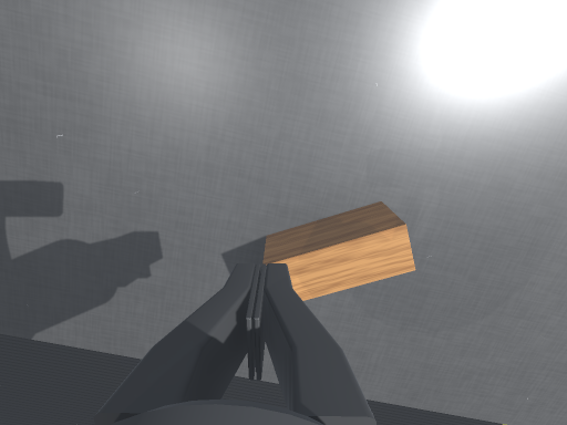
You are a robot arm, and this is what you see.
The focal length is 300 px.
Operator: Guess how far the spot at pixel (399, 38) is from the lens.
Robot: 0.211 metres
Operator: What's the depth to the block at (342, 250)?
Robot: 0.204 metres
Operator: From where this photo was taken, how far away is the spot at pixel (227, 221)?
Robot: 0.254 metres
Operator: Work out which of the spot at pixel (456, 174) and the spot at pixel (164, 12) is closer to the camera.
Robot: the spot at pixel (164, 12)
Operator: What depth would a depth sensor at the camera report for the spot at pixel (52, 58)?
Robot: 0.214 metres
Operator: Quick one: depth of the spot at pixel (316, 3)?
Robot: 0.204 metres
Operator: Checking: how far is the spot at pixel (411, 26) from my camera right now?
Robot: 0.208 metres
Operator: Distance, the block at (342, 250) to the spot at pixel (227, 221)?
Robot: 0.102 metres
